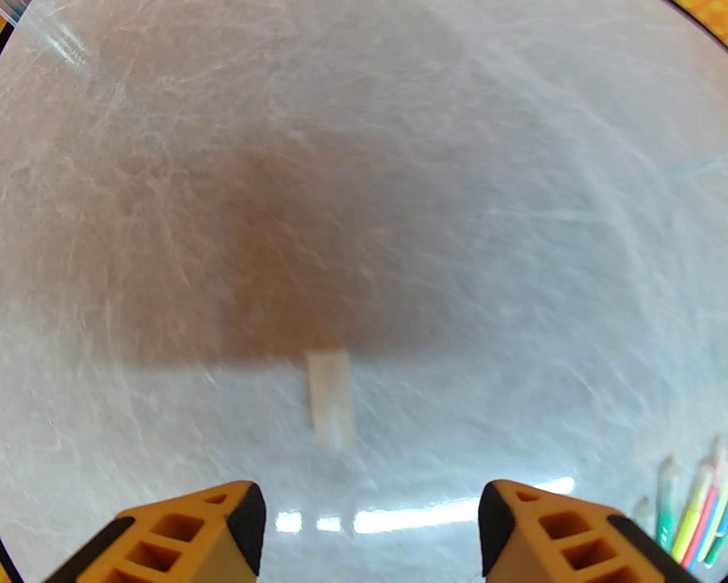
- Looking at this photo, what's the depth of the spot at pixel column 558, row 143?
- 0.153 meters
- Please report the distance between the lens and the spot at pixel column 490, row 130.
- 0.150 meters
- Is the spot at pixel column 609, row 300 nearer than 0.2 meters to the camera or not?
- yes
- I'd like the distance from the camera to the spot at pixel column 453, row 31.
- 0.148 meters
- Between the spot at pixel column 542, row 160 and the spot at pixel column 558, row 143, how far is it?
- 0.016 meters
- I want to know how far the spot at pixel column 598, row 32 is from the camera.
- 0.154 meters
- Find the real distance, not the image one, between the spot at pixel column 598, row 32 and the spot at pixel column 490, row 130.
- 0.136 meters
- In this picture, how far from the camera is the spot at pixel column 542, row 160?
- 0.152 meters
